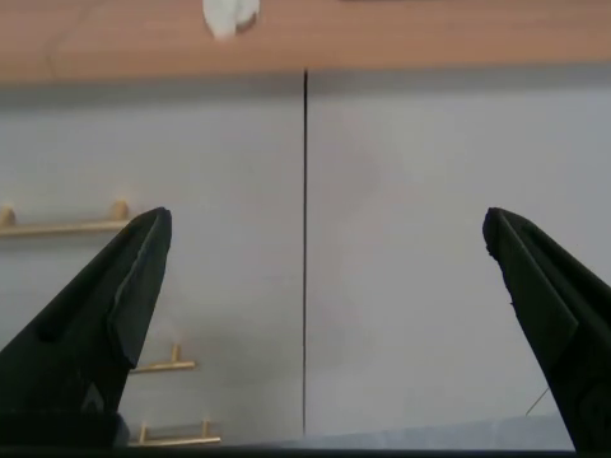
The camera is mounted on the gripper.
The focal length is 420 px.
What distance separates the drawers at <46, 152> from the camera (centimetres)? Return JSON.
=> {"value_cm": 29.5}
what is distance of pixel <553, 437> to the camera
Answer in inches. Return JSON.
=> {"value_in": 32.1}
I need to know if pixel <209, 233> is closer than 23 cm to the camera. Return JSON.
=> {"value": false}
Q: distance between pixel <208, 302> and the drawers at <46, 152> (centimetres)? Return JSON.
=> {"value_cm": 22.1}
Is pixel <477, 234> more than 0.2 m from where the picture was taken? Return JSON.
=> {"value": true}
